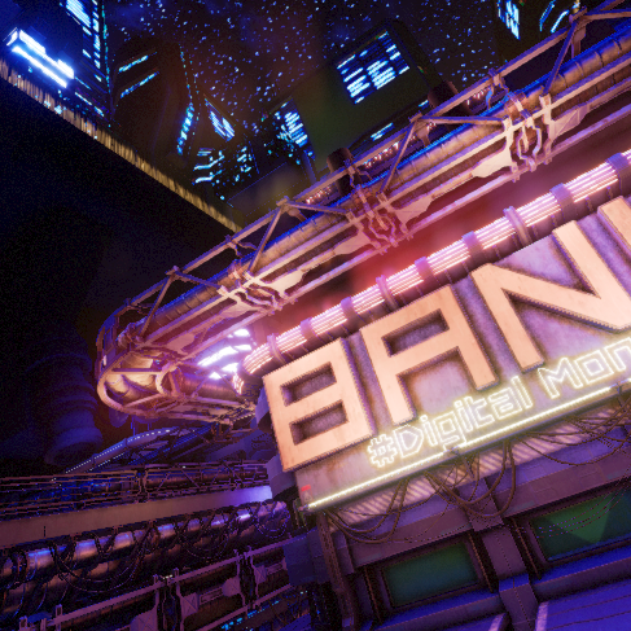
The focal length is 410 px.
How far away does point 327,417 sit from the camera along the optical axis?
47.3ft

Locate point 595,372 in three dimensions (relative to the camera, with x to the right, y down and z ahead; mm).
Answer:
(7585, 1528, 10608)

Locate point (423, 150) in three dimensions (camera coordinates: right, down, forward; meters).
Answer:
(3.24, -4.92, 11.85)

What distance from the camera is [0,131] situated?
5454 cm

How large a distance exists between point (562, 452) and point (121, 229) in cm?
7324

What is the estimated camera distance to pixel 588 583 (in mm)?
10520

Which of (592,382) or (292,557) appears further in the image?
(292,557)

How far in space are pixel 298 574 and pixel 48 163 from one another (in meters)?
64.1

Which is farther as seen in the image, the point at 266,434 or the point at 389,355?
the point at 266,434

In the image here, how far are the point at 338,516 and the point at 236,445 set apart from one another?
40916 mm

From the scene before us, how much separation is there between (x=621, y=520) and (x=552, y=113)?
38.5 feet

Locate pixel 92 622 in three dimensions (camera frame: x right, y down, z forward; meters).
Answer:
(-7.87, 10.97, 16.37)

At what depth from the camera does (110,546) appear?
16.7 metres

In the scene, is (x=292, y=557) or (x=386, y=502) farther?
(x=292, y=557)

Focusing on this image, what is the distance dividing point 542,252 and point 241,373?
12242 millimetres

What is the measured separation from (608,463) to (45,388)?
2344 inches

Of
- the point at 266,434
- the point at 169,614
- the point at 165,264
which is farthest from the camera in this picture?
the point at 165,264

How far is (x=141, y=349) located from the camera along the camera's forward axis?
1609 centimetres

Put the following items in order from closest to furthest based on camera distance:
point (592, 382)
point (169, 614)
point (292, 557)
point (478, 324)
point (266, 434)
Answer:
1. point (592, 382)
2. point (478, 324)
3. point (292, 557)
4. point (169, 614)
5. point (266, 434)

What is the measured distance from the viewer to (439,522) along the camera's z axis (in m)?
12.7

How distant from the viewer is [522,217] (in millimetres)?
12984

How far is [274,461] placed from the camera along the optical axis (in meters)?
16.7

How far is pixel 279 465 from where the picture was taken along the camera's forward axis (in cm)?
1633
